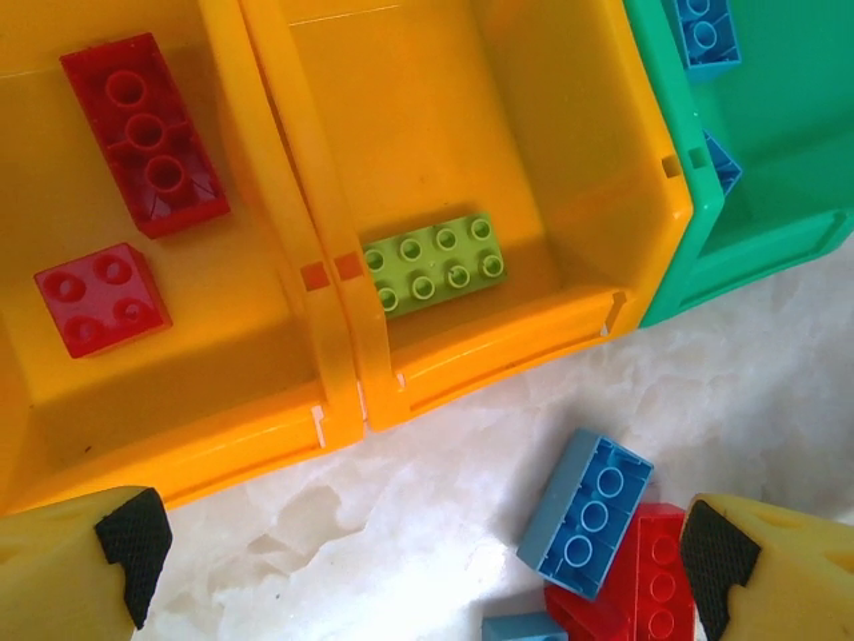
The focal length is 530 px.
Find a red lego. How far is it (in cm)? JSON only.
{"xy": [123, 83], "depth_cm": 18.3}
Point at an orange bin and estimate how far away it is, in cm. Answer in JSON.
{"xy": [429, 112], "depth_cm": 23.3}
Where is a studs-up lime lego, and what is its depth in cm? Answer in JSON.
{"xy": [422, 267], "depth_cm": 21.8}
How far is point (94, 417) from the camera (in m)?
0.196
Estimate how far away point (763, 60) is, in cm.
24.7
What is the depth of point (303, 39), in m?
0.220
